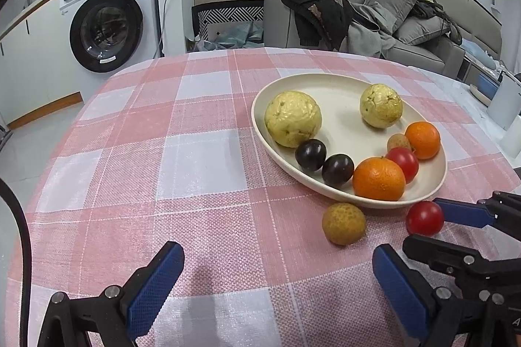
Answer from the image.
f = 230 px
Should the camera swing left or right to carry the dull yellow-brown fruit seen at x=344, y=220 away from the centre of the view? left
Would tapping the cream plate seen at x=344, y=132 from the right move it closer to the middle of the image? yes
